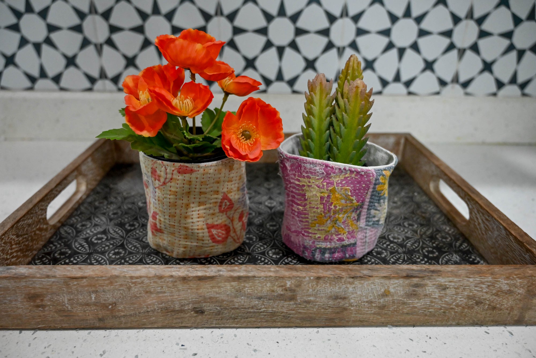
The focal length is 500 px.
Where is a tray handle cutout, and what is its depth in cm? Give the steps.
Location: (66, 199)
Edges: (47, 221), (84, 177)
Apparent size = sqrt((84 - 47)^2 + (221 - 177)^2) = 57 px
Actual size: about 6.5 cm
Distance from the camera = focal length * actual size / apparent size = 500 * 6.5 / 57 = 57.0 cm
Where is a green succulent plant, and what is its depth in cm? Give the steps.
Location: (337, 117)
Edges: (328, 159), (352, 54)
Apparent size = sqrt((352 - 328)^2 + (159 - 54)^2) = 108 px
Actual size: about 9.3 cm
Distance from the camera = focal length * actual size / apparent size = 500 * 9.3 / 108 = 43.1 cm
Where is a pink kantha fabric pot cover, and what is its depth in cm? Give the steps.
Location: (333, 203)
Edges: (293, 250), (380, 147)
Apparent size = sqrt((380 - 293)^2 + (250 - 147)^2) = 135 px
Actual size: about 11.8 cm
Distance from the camera = focal length * actual size / apparent size = 500 * 11.8 / 135 = 43.7 cm
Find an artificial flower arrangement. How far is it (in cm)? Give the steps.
Location: (194, 150)
Edges: (186, 30), (202, 257)
Apparent size = sqrt((202 - 186)^2 + (257 - 30)^2) = 228 px
Actual size: about 19.1 cm
Distance from the camera = focal length * actual size / apparent size = 500 * 19.1 / 228 = 41.9 cm
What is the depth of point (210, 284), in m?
0.376
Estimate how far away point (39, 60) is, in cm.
74.5
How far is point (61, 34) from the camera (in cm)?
73.0
